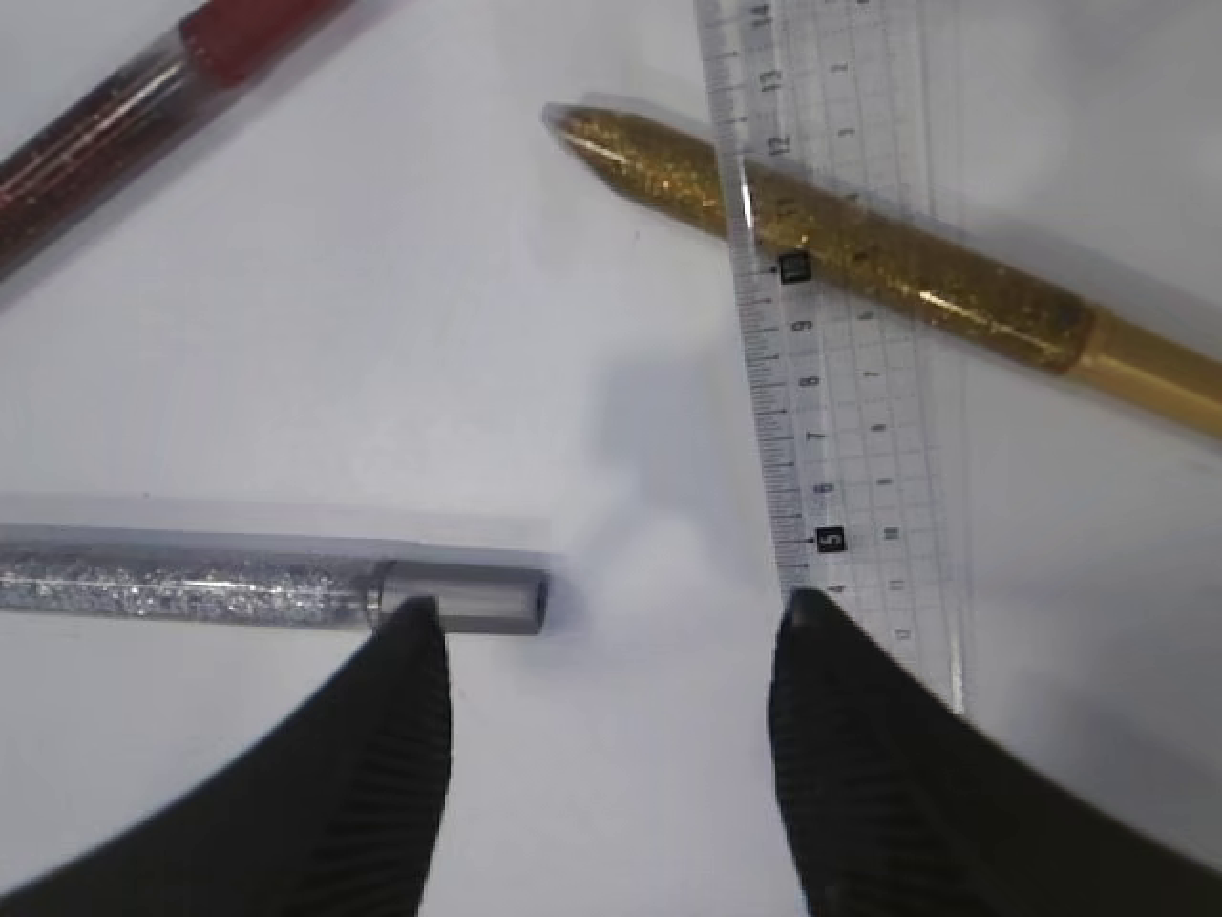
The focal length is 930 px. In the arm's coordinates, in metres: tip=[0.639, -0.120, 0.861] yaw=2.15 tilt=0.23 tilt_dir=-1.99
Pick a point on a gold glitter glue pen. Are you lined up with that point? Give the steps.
Gold glitter glue pen: pixel (841, 249)
Where the gripper would land: (639, 483)
Gap right in the picture ≈ 0.035 m
Gap up in the picture ≈ 0.046 m
Picture right, in the arm's axes = (cos(yaw), sin(yaw)) = (cos(2.15), sin(2.15)) = (-0.547, 0.837)
Picture up, in the arm's axes = (-sin(yaw), cos(yaw)) = (-0.837, -0.547)
Move = gap right × picture right + gap up × picture up = 0.035 × (-0.547, 0.837) + 0.046 × (-0.837, -0.547) = (-0.058, 0.004) m
Target = tip + move = (0.639, -0.120) + (-0.058, 0.004) = (0.581, -0.116) m
Distance to move = √((-0.058)² + 0.004²) = 0.058 m
Lined up (within 0.02 m)? 0.058 ≥ 0.02, so no
